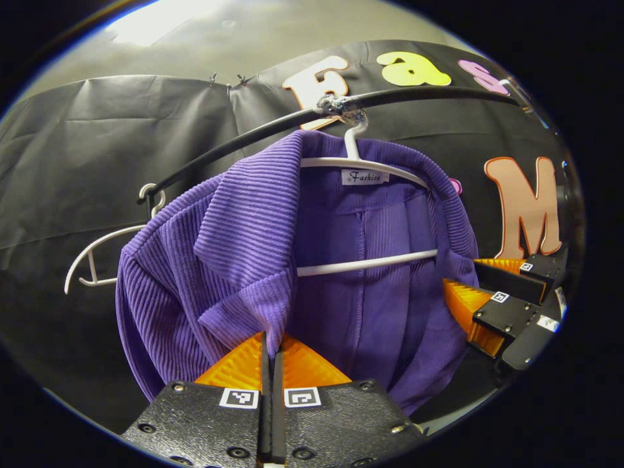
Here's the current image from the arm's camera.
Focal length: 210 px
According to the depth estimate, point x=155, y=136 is 41.6 centimeters from the camera.
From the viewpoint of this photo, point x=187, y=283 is 10.7 centimeters away.
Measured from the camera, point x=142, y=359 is 8.8 centimeters away.
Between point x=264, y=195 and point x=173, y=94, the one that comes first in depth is point x=264, y=195.
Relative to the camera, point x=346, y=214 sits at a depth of 18.4 centimeters.
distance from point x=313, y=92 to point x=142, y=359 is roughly 78.8 centimeters
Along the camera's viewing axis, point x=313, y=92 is 53.4 centimeters out.
